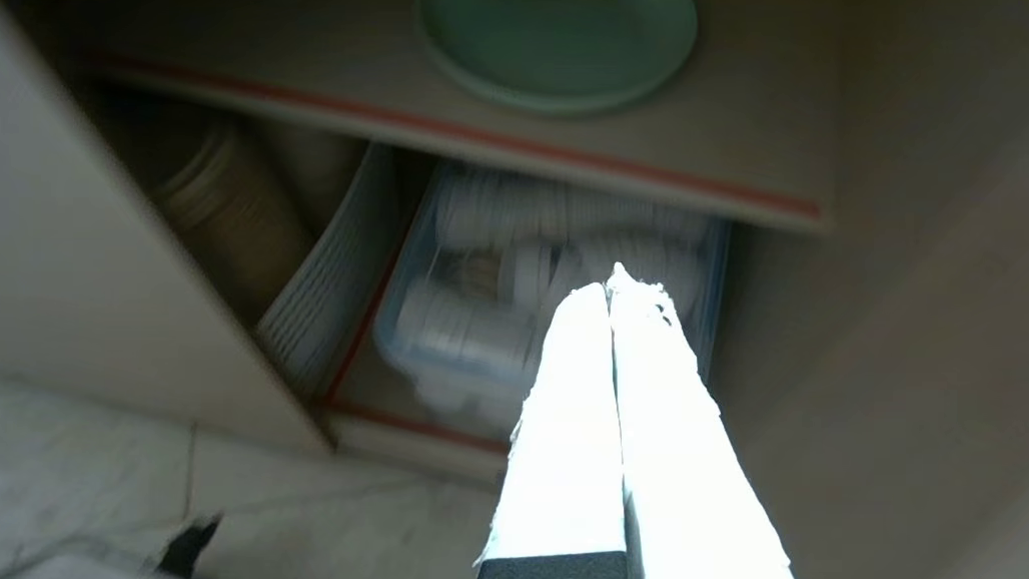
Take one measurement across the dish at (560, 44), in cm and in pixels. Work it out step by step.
Real size ≈ 18.5 cm
Edge pixels: (430, 44), (694, 44)
Apparent size = 694 − 430 = 264 px
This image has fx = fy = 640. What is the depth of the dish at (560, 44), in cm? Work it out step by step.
Depth = focal length × real size / apparent size = 640 × 18.5 / 264 = 44.8 cm
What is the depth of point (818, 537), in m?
0.308
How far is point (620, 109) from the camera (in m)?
0.442
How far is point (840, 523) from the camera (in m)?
0.290
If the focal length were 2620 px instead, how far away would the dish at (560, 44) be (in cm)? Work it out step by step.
Depth = focal length × real size / apparent size = 2620 × 18.5 / 264 = 183.6 cm
